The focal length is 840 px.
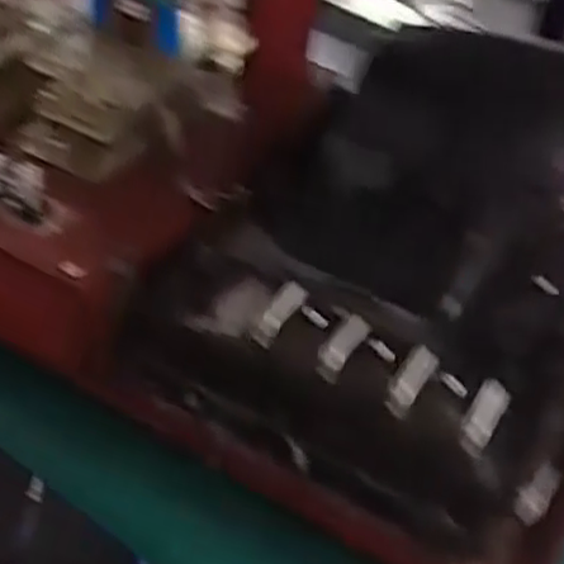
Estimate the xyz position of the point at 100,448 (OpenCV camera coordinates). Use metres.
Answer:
(-0.087, 0.080, 0.398)

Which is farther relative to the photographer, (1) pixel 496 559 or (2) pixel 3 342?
(2) pixel 3 342

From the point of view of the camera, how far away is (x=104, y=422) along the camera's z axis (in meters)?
0.405

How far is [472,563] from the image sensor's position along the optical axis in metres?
0.347

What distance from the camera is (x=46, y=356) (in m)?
0.410

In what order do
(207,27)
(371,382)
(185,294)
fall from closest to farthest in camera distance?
(371,382) → (185,294) → (207,27)

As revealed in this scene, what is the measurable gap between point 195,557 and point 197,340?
0.318ft

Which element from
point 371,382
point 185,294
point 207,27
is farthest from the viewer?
point 207,27

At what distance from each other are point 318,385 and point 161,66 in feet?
0.594

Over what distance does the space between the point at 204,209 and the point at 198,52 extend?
0.122 meters

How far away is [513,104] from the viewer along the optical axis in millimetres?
486

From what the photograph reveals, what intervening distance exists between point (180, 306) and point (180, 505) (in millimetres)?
93

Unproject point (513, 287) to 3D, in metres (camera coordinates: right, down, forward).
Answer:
(0.107, 0.003, 0.390)

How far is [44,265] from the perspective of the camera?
1.236ft

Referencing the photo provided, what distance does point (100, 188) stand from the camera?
1.370ft

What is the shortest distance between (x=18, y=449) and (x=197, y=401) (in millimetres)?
92

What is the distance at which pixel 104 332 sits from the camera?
0.389m

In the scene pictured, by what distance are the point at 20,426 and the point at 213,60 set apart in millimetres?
239

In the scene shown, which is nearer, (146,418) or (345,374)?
(345,374)

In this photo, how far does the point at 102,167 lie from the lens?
1.388ft

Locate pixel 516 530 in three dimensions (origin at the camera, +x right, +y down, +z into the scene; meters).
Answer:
(0.097, 0.103, 0.344)

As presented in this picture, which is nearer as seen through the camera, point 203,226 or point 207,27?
point 203,226

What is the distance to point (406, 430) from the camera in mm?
338
